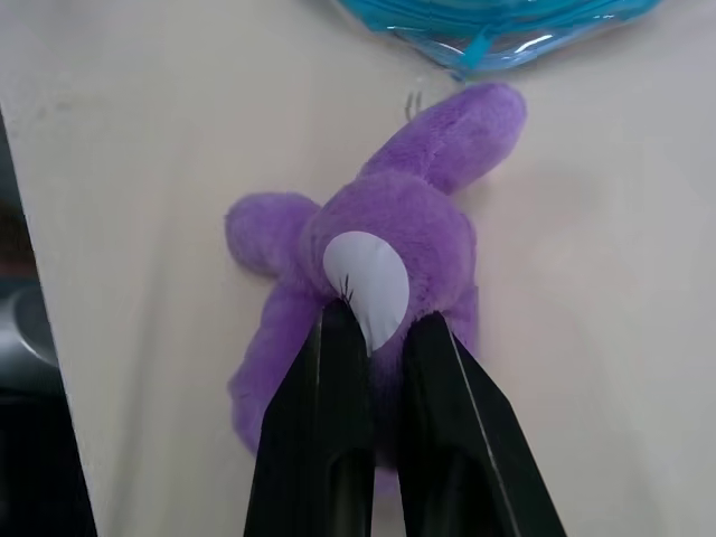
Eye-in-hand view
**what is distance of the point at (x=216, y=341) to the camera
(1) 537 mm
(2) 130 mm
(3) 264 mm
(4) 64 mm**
2

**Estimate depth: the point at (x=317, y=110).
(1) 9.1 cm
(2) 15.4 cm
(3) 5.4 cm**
2

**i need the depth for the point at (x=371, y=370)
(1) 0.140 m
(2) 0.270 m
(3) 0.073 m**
3

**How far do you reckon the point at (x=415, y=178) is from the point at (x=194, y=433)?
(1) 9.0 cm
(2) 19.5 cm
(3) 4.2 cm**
1

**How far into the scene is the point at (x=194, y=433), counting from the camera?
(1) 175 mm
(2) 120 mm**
2

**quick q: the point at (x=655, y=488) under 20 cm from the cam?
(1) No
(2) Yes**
2

